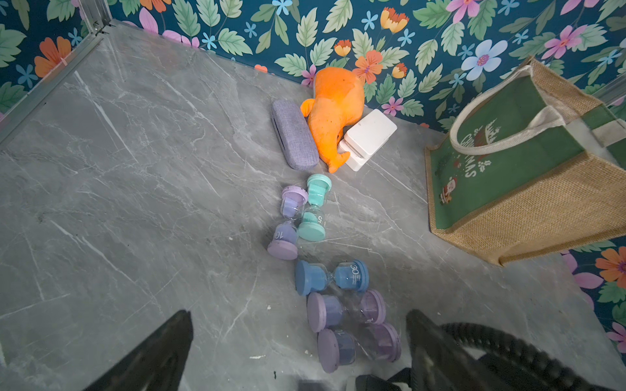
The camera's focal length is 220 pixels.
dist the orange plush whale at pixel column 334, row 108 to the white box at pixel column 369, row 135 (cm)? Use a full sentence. As the crow flies, the orange plush whale at pixel column 334, row 108 to the white box at pixel column 369, row 135 is 9.0 cm.
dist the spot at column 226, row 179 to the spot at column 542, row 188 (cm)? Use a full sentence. As the crow flies, the spot at column 226, row 179 to the spot at column 542, row 188 is 47.2 cm.
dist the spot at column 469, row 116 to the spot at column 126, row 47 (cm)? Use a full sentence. As the crow flies, the spot at column 469, row 116 to the spot at column 126, row 47 is 68.3 cm.
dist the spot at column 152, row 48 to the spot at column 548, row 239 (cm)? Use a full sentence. As the crow flies, the spot at column 152, row 48 to the spot at column 548, row 239 is 81.9 cm.
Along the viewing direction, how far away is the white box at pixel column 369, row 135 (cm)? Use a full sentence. The camera is separated from the white box at pixel column 369, row 135 by 44.6 cm.
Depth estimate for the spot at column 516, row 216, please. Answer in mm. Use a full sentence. Relative to the camera, the spot at column 516, row 216 sits at a depth of 355 mm.
